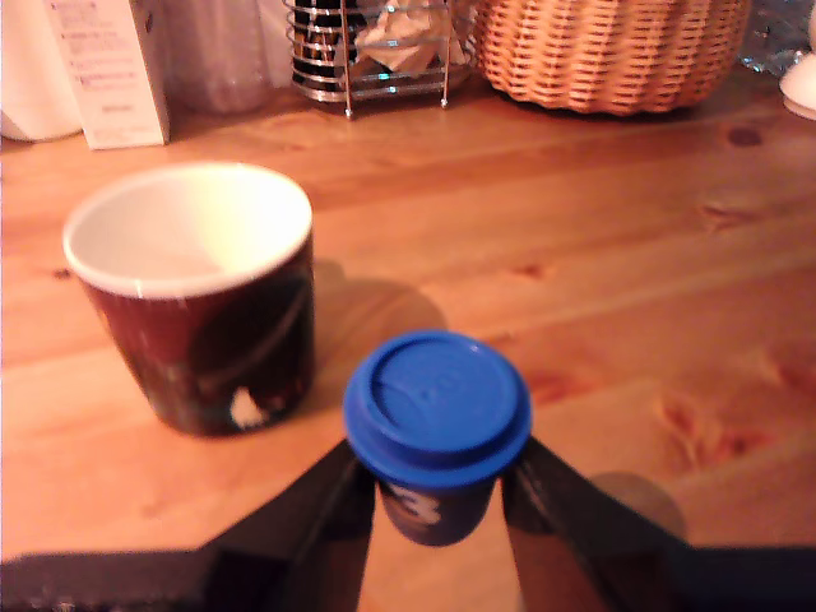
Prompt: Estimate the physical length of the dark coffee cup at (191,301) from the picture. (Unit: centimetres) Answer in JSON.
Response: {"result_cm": 10.7}

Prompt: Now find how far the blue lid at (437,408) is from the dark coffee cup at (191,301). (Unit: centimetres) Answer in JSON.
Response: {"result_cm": 10.3}

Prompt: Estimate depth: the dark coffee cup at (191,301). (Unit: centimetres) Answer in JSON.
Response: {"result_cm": 17.8}

